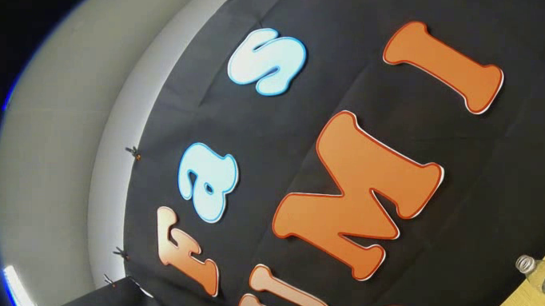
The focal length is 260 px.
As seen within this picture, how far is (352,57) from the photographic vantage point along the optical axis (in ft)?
1.884

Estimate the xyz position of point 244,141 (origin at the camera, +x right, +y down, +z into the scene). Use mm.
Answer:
(-78, -35, 695)

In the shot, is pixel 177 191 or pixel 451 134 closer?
pixel 451 134

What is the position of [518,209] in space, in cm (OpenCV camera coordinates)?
(56.5, 13.0, 37.8)

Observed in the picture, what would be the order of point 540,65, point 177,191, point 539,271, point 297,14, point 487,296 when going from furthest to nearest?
point 177,191 > point 297,14 > point 487,296 > point 540,65 > point 539,271

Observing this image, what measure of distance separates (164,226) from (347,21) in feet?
3.069

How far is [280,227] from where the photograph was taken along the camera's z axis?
640 millimetres

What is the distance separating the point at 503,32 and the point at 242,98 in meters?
0.733

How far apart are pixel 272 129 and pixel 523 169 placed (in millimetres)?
638

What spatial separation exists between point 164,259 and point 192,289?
0.176 m

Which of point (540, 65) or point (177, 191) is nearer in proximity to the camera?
point (540, 65)

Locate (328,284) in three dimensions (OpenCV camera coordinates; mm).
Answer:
(127, 397, 589)

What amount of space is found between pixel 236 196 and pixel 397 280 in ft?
1.650

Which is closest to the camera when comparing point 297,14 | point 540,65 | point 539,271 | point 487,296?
point 539,271

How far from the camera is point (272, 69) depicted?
66.9 centimetres

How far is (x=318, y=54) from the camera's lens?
0.613 m

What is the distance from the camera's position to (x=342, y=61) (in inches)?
23.01

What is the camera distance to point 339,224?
1.882ft

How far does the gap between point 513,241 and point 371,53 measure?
652mm

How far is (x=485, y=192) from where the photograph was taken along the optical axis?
42.3 cm

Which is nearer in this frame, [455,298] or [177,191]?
[455,298]

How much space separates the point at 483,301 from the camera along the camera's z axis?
0.394 m

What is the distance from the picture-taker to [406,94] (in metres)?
0.515
